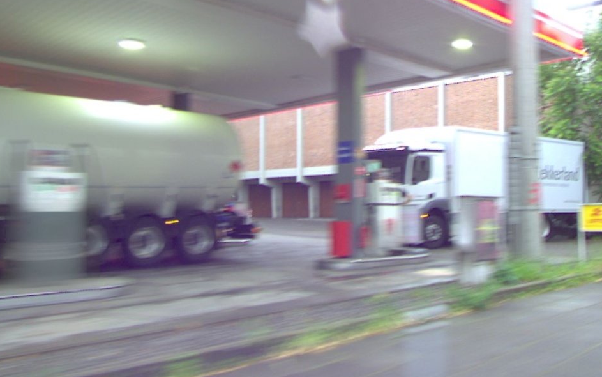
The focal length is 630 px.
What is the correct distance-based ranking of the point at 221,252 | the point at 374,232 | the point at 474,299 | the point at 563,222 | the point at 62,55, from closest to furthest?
the point at 474,299 → the point at 374,232 → the point at 62,55 → the point at 221,252 → the point at 563,222

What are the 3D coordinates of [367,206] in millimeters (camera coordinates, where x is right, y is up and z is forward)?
(1474, -379, 14075)

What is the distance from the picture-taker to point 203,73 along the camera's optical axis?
1660 cm

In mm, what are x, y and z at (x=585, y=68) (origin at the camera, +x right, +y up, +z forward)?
(13055, 5267, 29053)

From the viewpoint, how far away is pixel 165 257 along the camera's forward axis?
49.3 feet

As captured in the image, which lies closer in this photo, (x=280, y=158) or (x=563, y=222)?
(x=563, y=222)

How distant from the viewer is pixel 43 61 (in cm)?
1537

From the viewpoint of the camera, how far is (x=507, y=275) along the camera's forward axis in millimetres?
9550

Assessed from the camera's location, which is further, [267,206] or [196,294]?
[267,206]

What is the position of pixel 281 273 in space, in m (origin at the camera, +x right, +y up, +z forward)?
(-0.36, -1.54, 11.82)

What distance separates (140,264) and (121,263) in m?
1.00

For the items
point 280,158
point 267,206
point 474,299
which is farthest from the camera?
point 267,206

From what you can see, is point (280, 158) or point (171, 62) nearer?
point (171, 62)

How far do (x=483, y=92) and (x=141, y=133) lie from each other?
2392 centimetres

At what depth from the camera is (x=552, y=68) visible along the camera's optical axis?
26.6 m

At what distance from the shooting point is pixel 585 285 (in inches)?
396

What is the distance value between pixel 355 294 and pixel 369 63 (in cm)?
753

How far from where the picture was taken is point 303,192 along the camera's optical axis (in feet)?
142

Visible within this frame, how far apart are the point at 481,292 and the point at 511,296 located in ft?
2.92

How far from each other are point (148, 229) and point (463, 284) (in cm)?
679

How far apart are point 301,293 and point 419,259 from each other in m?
5.35

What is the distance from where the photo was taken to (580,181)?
76.5ft

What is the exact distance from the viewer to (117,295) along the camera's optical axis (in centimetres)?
915
